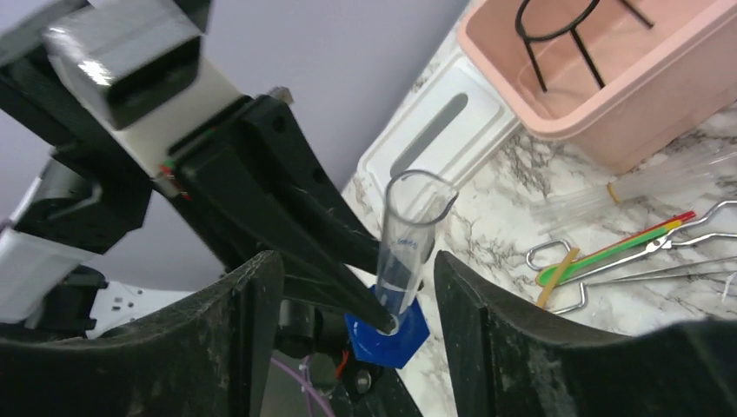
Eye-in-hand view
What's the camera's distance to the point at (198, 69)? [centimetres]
About 15.5cm.
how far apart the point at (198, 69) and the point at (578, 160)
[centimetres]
About 39.6cm.
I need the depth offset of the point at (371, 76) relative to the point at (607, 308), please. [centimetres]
About 36.3cm.
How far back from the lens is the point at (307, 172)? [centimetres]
About 18.6cm.
